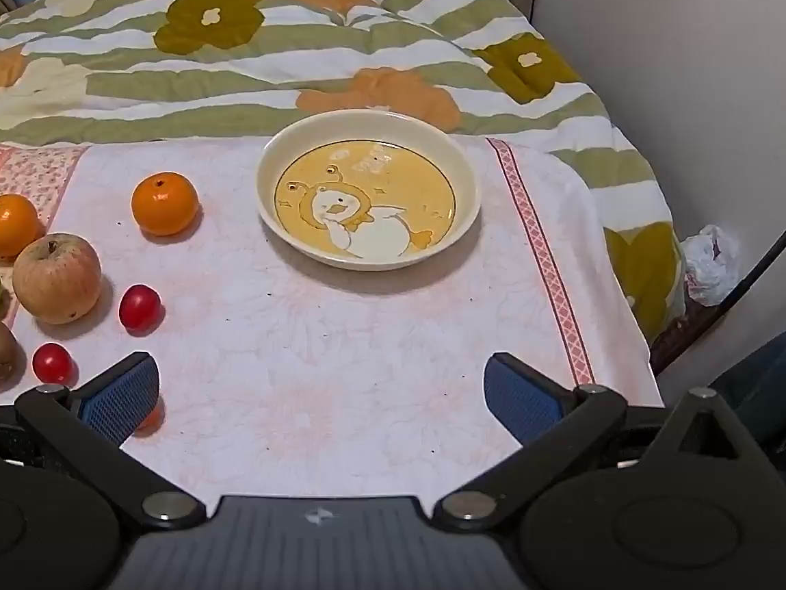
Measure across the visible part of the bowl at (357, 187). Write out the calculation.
Physical span ≈ 19.5 cm
Edge pixels: (256, 189), (479, 189)
Span in the image = 479 - 256 = 223 px
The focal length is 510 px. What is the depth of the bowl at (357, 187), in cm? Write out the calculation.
Depth = focal length × physical span / span in the image = 510 × 19.5 / 223 = 44.6 cm
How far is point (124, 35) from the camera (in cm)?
105.8
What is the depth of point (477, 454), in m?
0.308
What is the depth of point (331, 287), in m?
0.402
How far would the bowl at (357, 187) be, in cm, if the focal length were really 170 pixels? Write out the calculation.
Depth = focal length × physical span / span in the image = 170 × 19.5 / 223 = 14.9 cm
